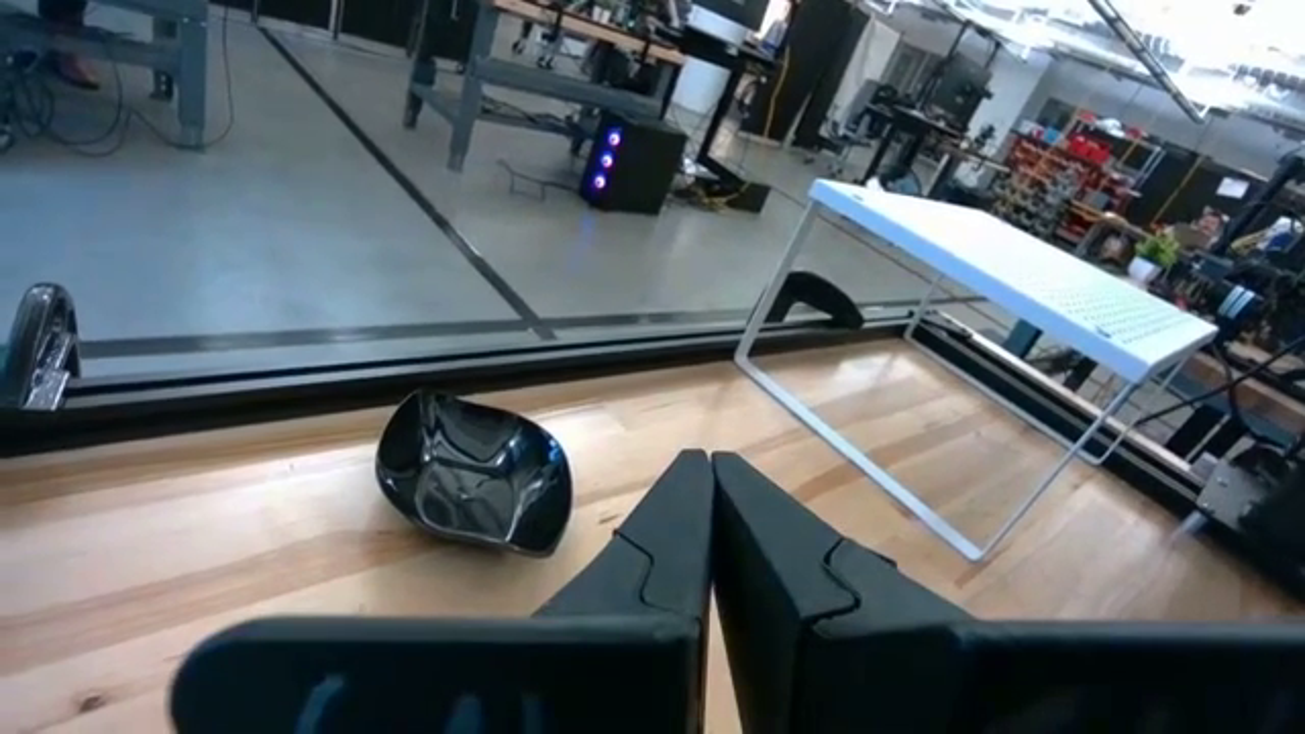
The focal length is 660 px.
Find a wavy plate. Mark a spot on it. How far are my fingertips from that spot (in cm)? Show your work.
Where the fingertips would meet: at (718, 488), depth ~ 11.0 cm
Wavy plate: at (474, 469), depth ~ 30.0 cm
Ahead = object depth - fingertip depth = 30.0 - 11.0 = 19.0 cm
Right of the fingertips ~ -9.3 cm
Down from the fingertips ~ 2.5 cm
Total distance = sqrt(ahead**2 + right**2 + down**2) = sqrt(19.0**2 + (-9.3)**2 + 2.5**2) = 21.3 cm
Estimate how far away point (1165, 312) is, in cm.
50.7
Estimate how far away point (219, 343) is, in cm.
164.7
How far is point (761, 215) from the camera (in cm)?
477.3
